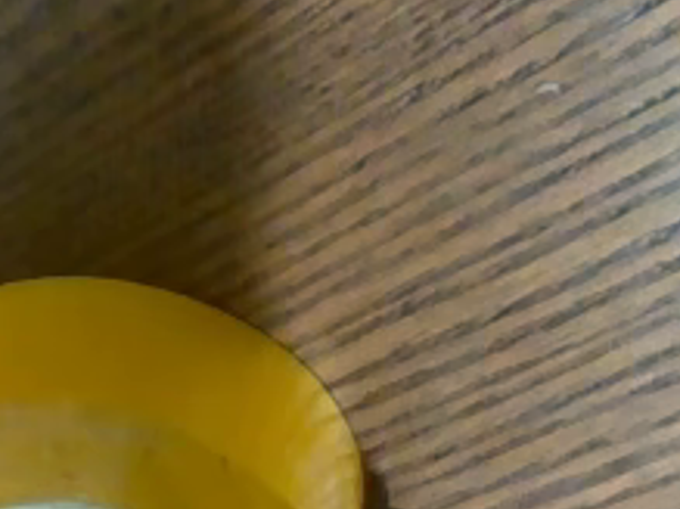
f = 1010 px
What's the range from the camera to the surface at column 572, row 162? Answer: I'd estimate 8.0cm.
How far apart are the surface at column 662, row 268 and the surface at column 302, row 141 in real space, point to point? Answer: About 3.1cm, straight-line.
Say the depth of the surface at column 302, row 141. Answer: 8.1cm from the camera.
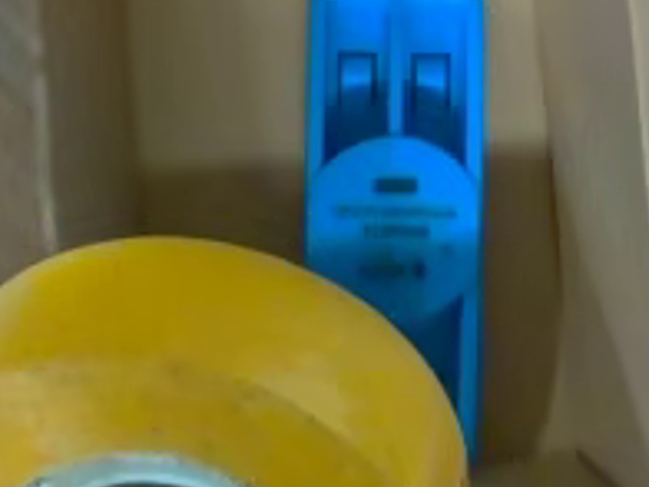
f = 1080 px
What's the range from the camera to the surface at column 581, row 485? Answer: I'd estimate 31.7cm.
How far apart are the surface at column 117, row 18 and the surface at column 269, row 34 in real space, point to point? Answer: About 4.7cm, straight-line.
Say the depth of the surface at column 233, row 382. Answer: 8.3cm from the camera.
